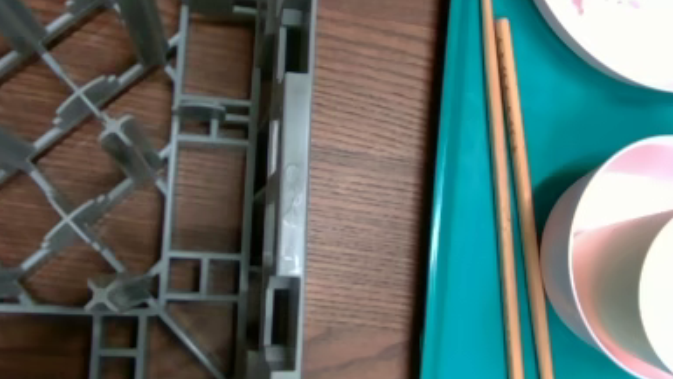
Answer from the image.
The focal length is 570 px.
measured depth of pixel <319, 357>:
277mm
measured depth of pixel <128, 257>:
261mm
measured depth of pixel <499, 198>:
301mm
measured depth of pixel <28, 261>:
237mm
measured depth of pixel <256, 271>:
245mm
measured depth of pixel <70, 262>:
255mm
